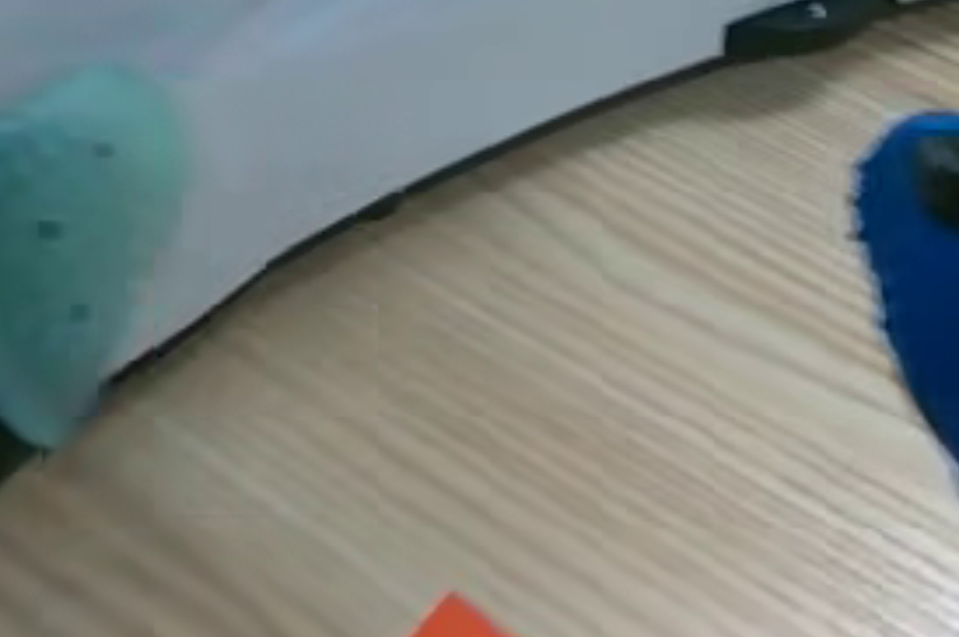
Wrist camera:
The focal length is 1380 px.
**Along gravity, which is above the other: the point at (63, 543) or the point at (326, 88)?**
The point at (326, 88)

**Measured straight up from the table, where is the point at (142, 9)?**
7.0 cm

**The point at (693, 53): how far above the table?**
1.8 cm

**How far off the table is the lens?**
22.2 cm

